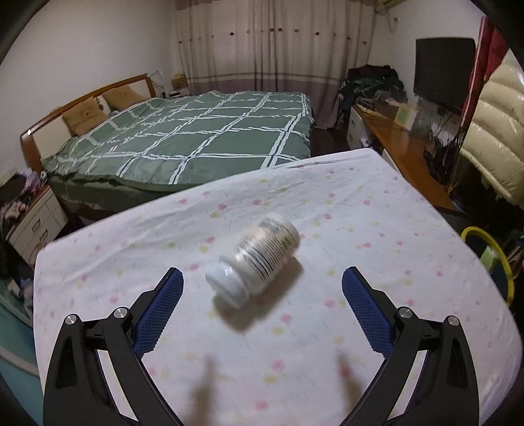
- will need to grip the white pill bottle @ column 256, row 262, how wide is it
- 4.3 centimeters
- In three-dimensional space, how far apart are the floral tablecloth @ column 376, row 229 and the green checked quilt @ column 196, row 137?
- 94.4 centimeters
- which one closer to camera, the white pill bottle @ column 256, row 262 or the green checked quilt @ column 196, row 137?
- the white pill bottle
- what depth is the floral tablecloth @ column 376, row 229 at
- 22.4 centimeters
